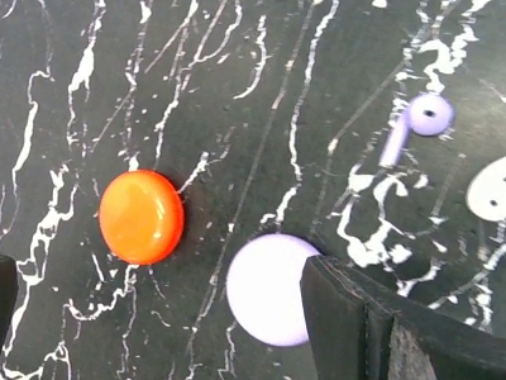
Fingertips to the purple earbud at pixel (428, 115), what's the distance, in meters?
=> 0.12 m.
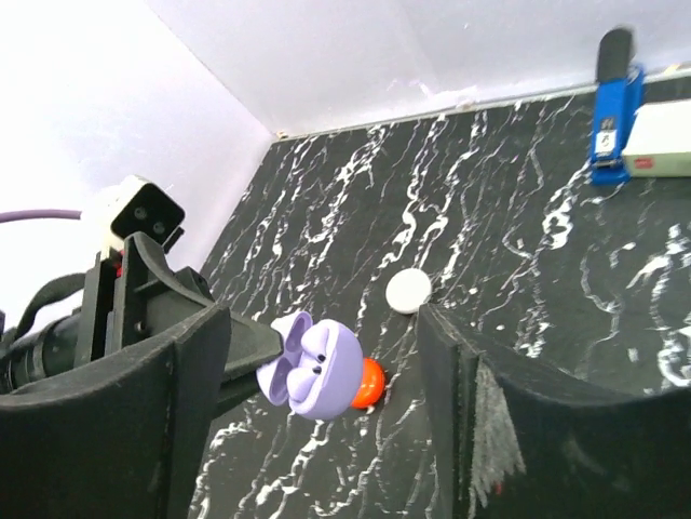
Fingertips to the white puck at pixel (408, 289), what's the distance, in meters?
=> 0.30 m.
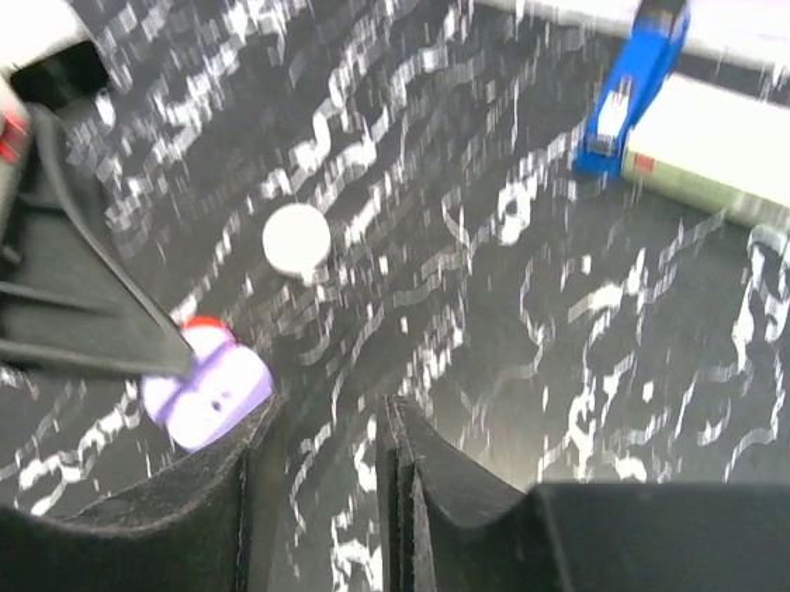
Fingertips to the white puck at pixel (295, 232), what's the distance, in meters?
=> 0.27 m.
